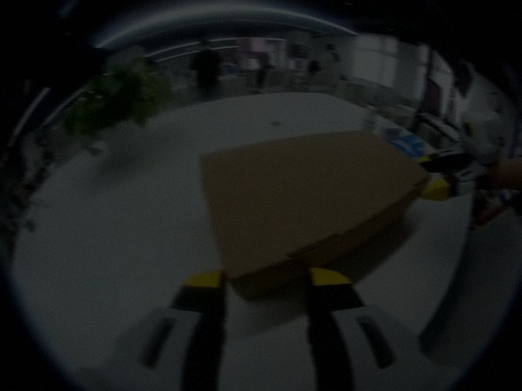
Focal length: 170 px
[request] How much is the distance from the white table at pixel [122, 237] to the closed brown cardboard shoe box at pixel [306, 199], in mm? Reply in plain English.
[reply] The vector from the white table at pixel [122, 237] to the closed brown cardboard shoe box at pixel [306, 199] has a length of 284 mm.
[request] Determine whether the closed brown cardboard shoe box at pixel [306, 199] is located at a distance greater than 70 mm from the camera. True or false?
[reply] True
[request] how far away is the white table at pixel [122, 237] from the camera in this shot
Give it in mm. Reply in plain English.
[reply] From the lens, the white table at pixel [122, 237] is about 202 mm away.
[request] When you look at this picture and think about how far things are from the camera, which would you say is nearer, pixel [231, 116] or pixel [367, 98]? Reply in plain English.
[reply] Of pixel [231, 116] and pixel [367, 98], the camera is closer to pixel [231, 116].
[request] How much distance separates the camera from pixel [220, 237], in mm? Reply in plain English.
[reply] The z-distance from the camera to pixel [220, 237] is 111 mm.
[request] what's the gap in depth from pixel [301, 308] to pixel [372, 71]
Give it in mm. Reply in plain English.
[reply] The depth of pixel [372, 71] exceeds that of pixel [301, 308] by 3056 mm.
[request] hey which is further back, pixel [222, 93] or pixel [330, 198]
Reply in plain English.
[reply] Of pixel [222, 93] and pixel [330, 198], the one sitting further away is pixel [222, 93].
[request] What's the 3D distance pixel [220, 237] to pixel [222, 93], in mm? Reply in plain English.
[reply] Between pixel [220, 237] and pixel [222, 93], the distance is 3032 mm.
